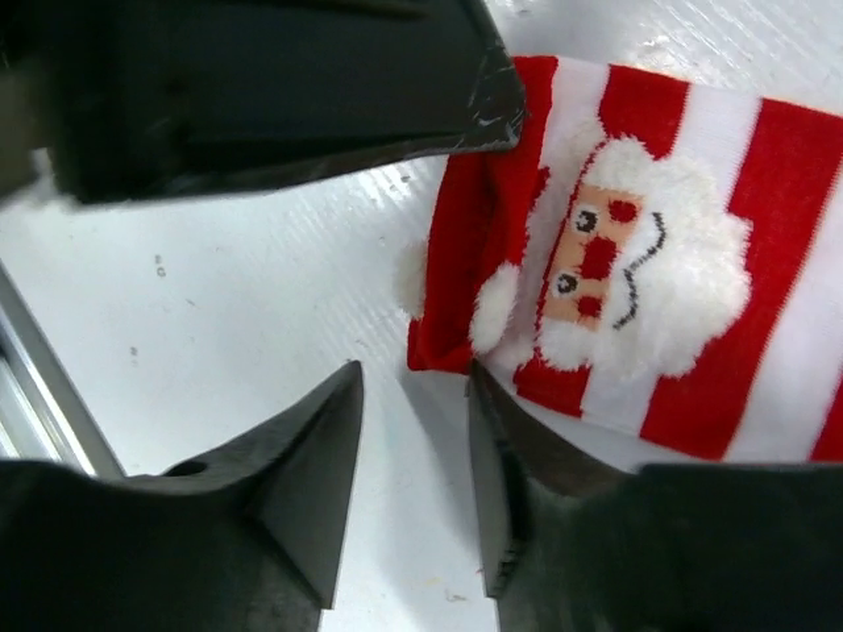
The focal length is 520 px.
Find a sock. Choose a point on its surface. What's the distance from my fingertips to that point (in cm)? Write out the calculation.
Where the fingertips would meet: at (413, 377), depth ≈ 14.9 cm
Sock: at (639, 263), depth ≈ 12.4 cm
Forward = object depth - fingertip depth = 12.4 - 14.9 = -2.5 cm
Right of the fingertips ≈ 5.5 cm
Down from the fingertips ≈ -3.0 cm
Distance = sqrt(forward^2 + right^2 + down^2) = sqrt((-2.5)^2 + 5.5^2 + (-3.0)^2) = 6.7 cm
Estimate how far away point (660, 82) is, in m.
0.12
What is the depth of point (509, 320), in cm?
13.7
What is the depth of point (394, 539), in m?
0.17
